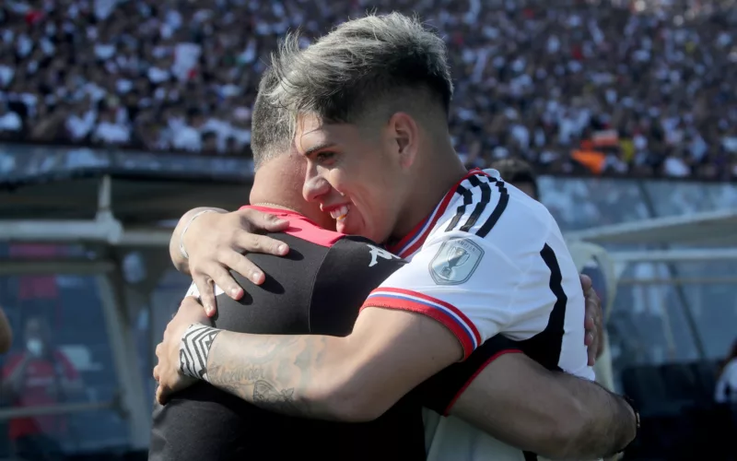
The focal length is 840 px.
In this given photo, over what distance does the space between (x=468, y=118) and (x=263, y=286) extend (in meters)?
12.3

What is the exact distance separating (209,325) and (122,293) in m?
4.68

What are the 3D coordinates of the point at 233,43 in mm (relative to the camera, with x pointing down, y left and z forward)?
(-3078, 2227, 13852)

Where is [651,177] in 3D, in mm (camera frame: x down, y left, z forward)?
(-474, -2535, 7512)

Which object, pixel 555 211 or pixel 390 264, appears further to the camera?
pixel 555 211

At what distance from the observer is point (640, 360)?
24.1 ft

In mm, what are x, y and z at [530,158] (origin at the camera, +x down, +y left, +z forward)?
(-1119, -2502, 12992)

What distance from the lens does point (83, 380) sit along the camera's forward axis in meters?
6.21

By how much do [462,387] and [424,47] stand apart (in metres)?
0.78

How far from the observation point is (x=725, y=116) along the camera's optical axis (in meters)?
17.0

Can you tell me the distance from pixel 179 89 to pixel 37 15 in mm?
2476

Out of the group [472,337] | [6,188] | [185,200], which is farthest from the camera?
[185,200]

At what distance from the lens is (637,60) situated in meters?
18.9

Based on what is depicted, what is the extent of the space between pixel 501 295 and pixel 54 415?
516cm

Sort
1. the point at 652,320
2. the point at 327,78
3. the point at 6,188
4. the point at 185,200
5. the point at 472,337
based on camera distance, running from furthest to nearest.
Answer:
1. the point at 652,320
2. the point at 185,200
3. the point at 6,188
4. the point at 327,78
5. the point at 472,337

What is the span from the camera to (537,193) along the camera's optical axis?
383 cm

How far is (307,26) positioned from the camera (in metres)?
15.6

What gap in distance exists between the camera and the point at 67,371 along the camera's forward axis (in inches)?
240

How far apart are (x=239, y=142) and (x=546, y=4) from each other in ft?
39.5

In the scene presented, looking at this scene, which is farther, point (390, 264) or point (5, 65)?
point (5, 65)

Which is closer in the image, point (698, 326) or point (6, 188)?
point (6, 188)

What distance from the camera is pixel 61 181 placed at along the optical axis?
5.24 meters

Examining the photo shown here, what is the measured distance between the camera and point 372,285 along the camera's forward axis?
61.1 inches
